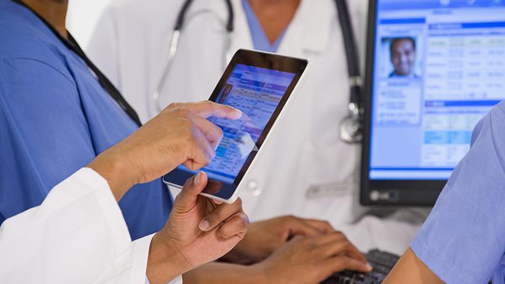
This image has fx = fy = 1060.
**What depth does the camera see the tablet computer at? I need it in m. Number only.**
1.27

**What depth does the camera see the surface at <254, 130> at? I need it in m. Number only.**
1.26

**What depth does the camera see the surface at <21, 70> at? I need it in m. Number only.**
1.28

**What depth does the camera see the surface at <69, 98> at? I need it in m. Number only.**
1.32

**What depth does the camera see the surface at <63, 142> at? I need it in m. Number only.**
1.27

